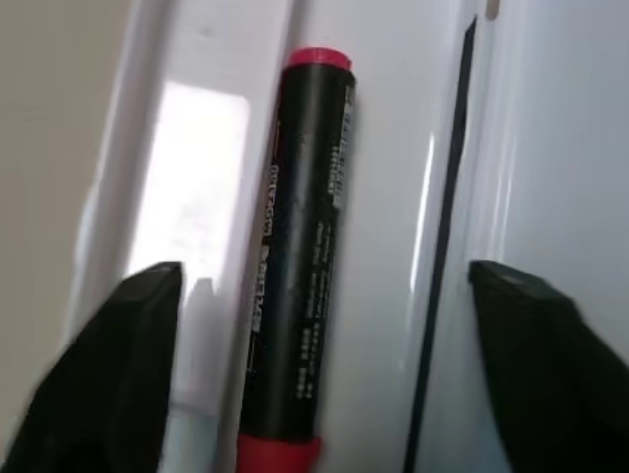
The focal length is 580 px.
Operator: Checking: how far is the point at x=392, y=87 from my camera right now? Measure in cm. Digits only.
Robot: 15.5
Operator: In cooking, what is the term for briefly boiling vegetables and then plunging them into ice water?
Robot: Blanching
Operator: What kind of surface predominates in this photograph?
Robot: A glossy white surface with raised ridges
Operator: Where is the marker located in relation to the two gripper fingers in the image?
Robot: Between them
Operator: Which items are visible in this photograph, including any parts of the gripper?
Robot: A marker, a white ridged surface, two dark gripper fingers
